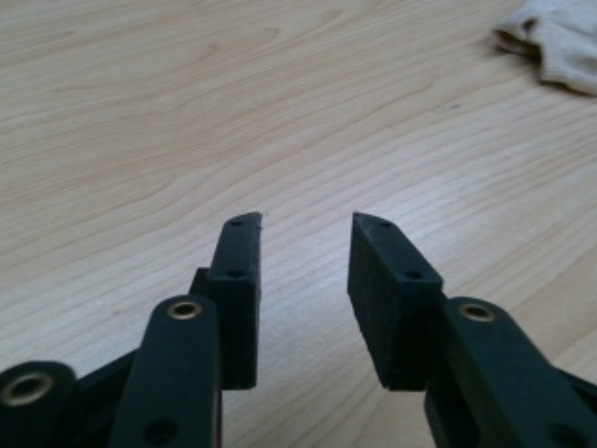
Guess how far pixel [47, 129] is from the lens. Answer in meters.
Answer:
0.200 meters.
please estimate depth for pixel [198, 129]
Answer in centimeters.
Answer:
20.5 centimeters.
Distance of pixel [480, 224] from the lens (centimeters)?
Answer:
18.1 centimeters.
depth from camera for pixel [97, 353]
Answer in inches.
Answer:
5.4 inches.
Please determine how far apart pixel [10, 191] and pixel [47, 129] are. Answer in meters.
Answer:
0.042 meters.
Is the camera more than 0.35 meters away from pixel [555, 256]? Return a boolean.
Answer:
False
